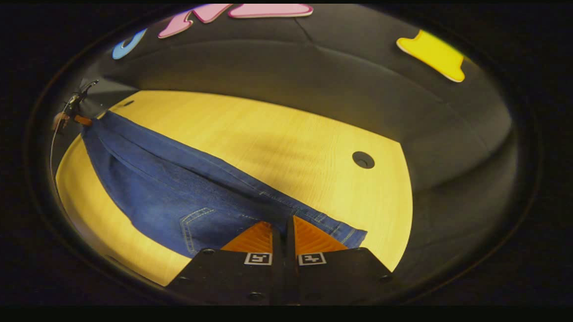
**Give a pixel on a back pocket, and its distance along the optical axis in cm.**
(197, 229), 15.1 cm

